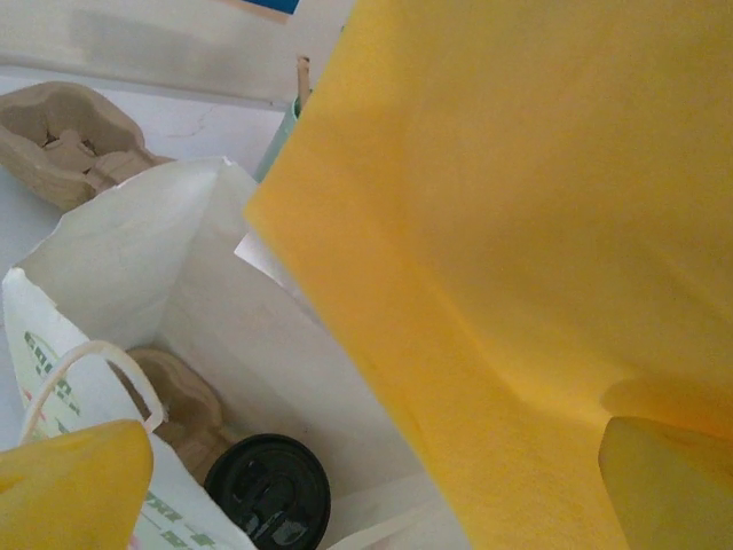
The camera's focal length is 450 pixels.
**Can you tell if the point at (412,94) is closer to the camera than the point at (416,525)?**
yes

**Work out how far the point at (329,424) is from the camera's viewpoint.**
323 mm

**What distance is the point at (298,478) from the camera at?**
314 mm

**Is the point at (600,358) nearer to the camera than the point at (488,393), or the other way round?**
the point at (600,358)

